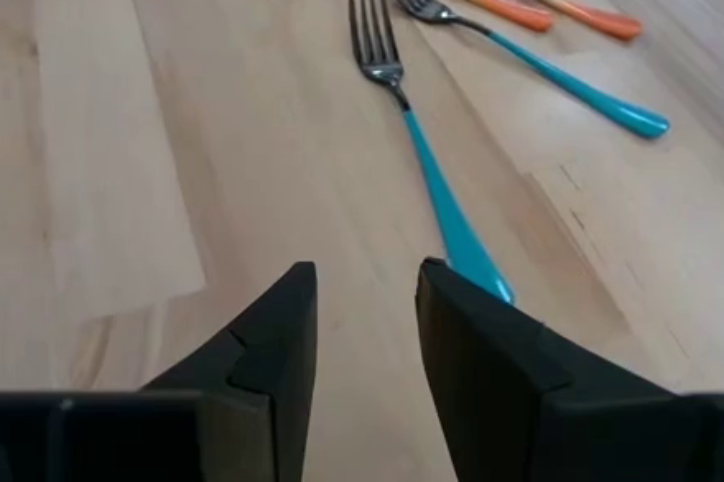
Question: Which way does the teal-handled fork at (645, 122) travel if it's shoved inward, toward the photo's middle, left or right?
Answer: Left.

Question: With y measured upward from the image's bottom edge, which of the teal-handled fork at (645, 122) or the orange-handled fork at (616, 23) comes first when sorting by y descending?
Answer: The orange-handled fork.

